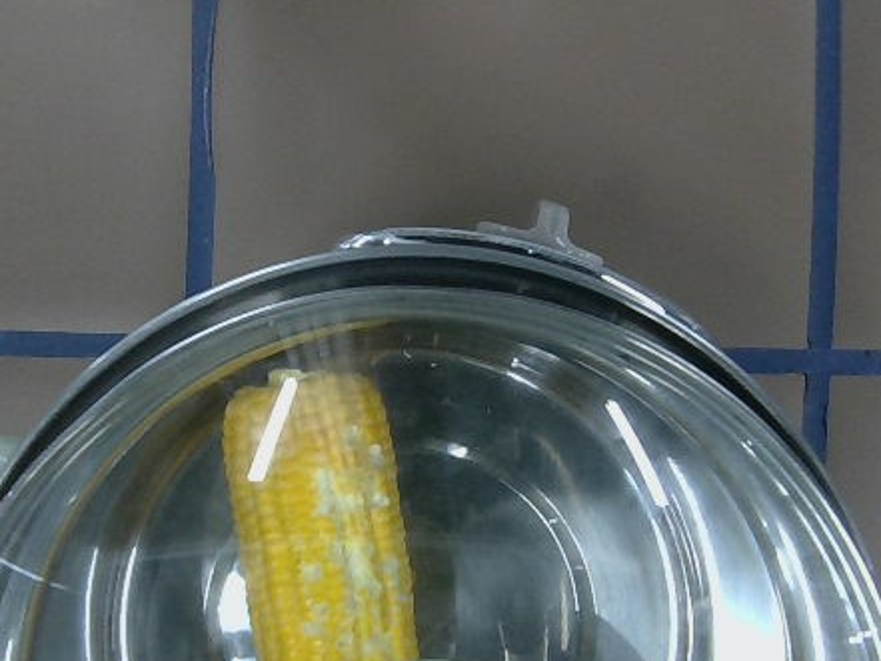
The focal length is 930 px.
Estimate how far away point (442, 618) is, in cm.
32.4
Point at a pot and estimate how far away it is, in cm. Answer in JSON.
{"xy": [636, 570], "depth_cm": 30.4}
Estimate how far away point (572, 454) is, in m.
0.30
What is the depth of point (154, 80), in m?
0.35
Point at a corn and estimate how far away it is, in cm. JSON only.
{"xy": [312, 470], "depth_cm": 26.6}
